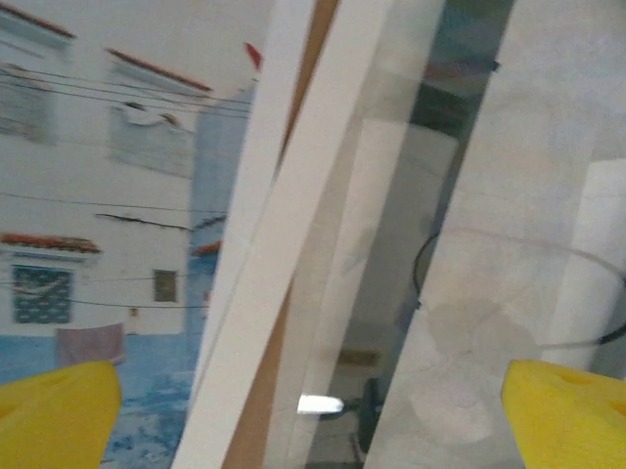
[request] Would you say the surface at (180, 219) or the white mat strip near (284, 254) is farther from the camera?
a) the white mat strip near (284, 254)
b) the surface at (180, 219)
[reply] a) the white mat strip near (284, 254)
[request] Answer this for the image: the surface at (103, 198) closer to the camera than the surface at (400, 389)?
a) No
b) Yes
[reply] b) Yes
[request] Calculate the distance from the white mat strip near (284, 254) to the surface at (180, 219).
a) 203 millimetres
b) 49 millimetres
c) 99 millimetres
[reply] b) 49 millimetres
